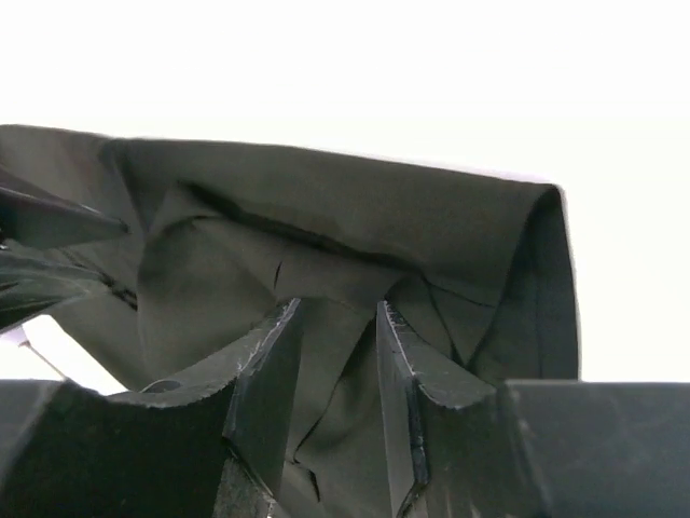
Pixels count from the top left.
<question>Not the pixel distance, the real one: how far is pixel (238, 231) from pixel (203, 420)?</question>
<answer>The distance is about 0.170 metres.</answer>
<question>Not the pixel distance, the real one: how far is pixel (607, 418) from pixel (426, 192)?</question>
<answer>The distance is about 0.130 metres.</answer>
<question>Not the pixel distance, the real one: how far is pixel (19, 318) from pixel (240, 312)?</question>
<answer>The distance is about 0.130 metres.</answer>
